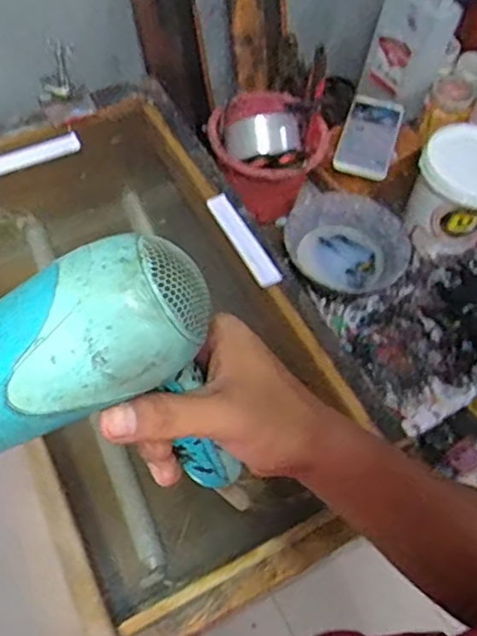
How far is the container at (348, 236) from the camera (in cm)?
84.5
